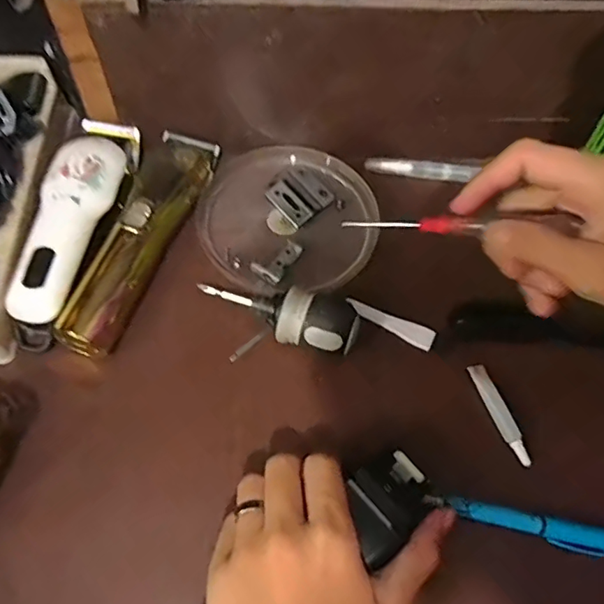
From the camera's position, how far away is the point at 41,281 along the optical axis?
0.33 meters

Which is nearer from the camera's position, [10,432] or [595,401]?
[10,432]

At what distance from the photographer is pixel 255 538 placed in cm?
24.6

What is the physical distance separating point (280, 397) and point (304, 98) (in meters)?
0.22

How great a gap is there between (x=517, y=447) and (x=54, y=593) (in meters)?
0.28

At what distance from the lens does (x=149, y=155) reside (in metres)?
0.41

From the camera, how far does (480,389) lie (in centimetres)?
35.3

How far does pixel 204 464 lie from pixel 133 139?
254 millimetres

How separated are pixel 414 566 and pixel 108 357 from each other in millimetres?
223

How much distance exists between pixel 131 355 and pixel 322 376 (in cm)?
12.9

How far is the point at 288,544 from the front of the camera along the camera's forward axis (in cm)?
23.8

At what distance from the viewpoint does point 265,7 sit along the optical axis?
326 millimetres

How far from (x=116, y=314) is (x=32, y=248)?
0.228 feet

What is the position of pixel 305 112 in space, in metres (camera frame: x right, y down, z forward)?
(0.002, -0.145, 0.408)

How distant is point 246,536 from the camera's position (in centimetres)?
25.2

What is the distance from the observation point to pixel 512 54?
363 millimetres

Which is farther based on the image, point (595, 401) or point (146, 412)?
point (595, 401)

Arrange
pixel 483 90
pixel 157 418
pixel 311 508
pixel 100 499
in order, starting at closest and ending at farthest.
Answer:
pixel 311 508 → pixel 100 499 → pixel 157 418 → pixel 483 90

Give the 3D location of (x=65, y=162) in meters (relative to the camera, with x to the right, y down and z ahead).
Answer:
(-0.166, -0.098, 0.365)

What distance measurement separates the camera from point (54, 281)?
335 millimetres

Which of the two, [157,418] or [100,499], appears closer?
[100,499]

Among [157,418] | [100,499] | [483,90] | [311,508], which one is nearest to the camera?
[311,508]

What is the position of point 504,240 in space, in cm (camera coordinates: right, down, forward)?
(10.4, -3.2, 28.1)
